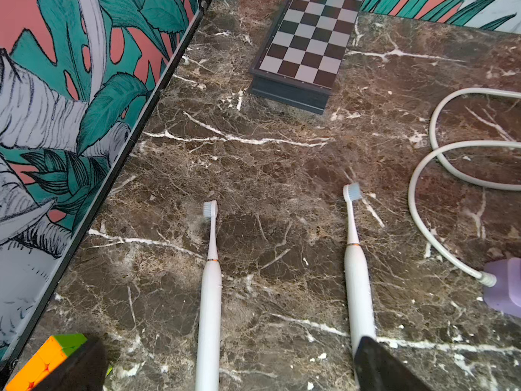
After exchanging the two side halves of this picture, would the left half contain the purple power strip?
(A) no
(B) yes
B

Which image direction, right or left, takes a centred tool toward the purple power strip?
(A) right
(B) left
A

